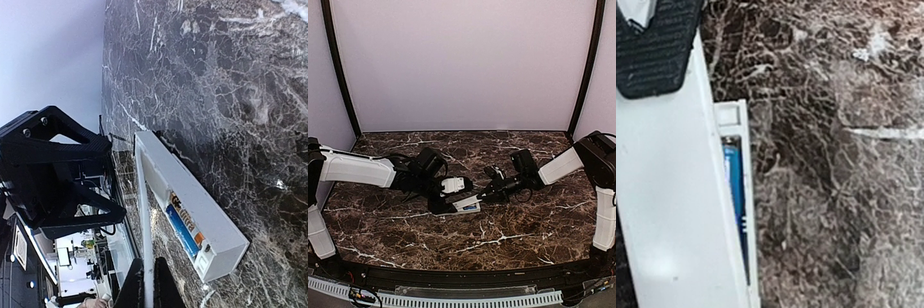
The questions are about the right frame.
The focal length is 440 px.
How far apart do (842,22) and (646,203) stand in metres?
0.108

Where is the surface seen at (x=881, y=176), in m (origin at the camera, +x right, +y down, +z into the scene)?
(0.040, 0.008, 0.154)

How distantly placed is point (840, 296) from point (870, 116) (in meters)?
0.064

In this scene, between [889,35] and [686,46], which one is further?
[889,35]

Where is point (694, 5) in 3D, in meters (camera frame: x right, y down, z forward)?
(-0.017, -0.035, 0.099)

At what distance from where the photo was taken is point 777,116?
160 millimetres

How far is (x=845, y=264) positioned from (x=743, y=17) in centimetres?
10.0

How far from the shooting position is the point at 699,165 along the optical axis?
104mm

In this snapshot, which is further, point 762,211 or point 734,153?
point 762,211

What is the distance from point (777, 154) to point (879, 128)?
38mm

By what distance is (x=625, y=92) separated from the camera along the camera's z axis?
0.102 meters

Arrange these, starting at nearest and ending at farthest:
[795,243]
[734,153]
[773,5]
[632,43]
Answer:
[632,43]
[734,153]
[795,243]
[773,5]

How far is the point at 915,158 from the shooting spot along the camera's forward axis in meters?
0.155

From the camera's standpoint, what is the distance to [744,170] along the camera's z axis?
12.9 centimetres

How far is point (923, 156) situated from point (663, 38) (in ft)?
0.333

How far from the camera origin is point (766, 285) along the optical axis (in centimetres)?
14.5

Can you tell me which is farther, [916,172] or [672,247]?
[916,172]

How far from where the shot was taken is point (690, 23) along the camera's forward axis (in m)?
0.100

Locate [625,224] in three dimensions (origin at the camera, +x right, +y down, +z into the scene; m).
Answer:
(-0.035, 0.017, 0.103)

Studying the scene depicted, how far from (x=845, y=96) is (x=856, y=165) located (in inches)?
1.01

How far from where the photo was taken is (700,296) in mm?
102

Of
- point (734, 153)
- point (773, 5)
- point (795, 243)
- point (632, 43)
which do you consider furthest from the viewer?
point (773, 5)

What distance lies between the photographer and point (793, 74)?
16.4 centimetres
